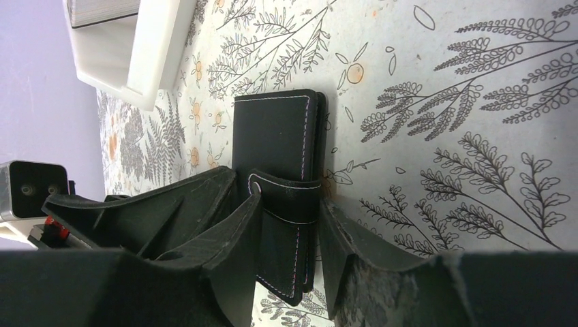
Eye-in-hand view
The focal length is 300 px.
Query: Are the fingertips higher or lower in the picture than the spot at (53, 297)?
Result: higher
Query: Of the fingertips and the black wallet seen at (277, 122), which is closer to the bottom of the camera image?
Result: the fingertips
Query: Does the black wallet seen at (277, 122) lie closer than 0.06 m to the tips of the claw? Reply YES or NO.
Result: YES
